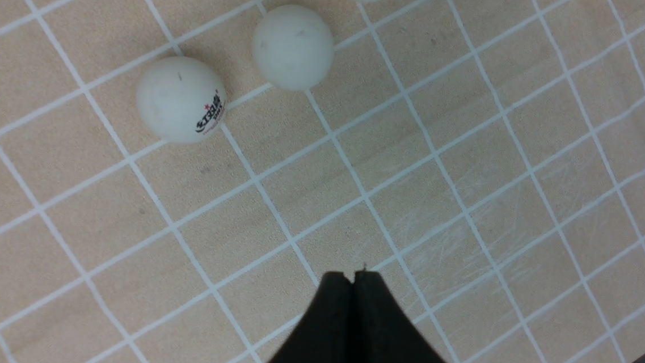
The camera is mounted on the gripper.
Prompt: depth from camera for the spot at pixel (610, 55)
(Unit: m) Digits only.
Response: 0.309

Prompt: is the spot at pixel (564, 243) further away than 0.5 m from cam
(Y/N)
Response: N

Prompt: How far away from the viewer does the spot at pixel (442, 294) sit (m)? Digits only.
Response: 0.298

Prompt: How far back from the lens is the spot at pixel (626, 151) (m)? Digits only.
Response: 0.316

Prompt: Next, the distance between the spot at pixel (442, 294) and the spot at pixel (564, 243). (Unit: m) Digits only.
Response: 0.085

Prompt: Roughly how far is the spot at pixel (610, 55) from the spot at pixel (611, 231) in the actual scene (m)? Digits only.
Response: 0.109

